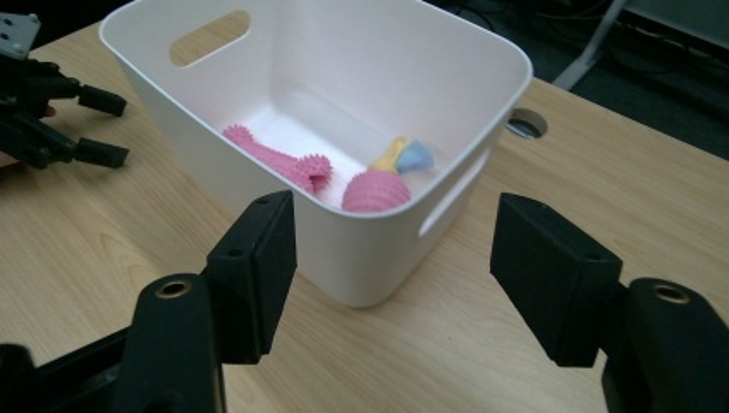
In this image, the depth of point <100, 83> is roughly 17.1 inches.
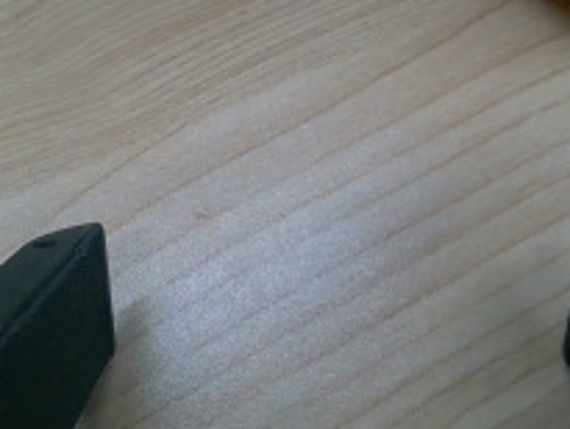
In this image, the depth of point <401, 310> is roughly 4.2 inches.
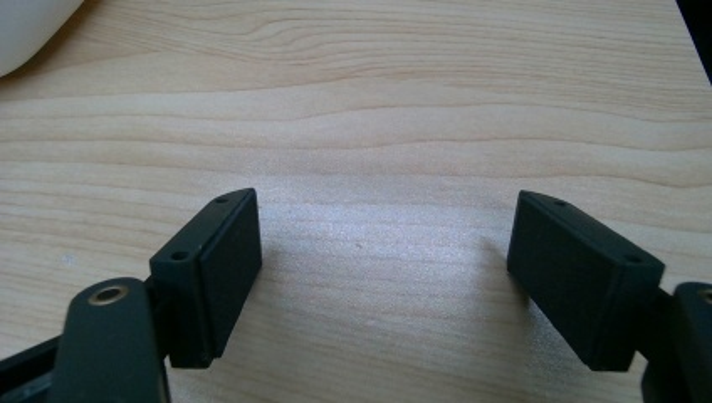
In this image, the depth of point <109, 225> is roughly 4.3 inches.
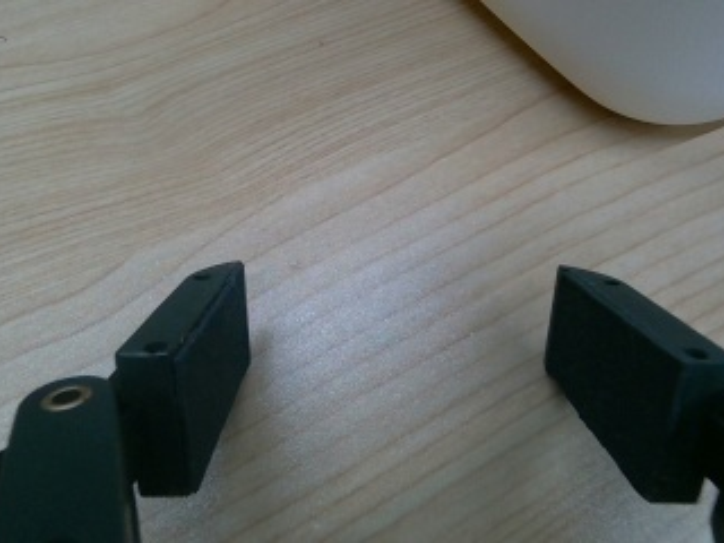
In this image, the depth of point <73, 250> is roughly 4.6 inches.
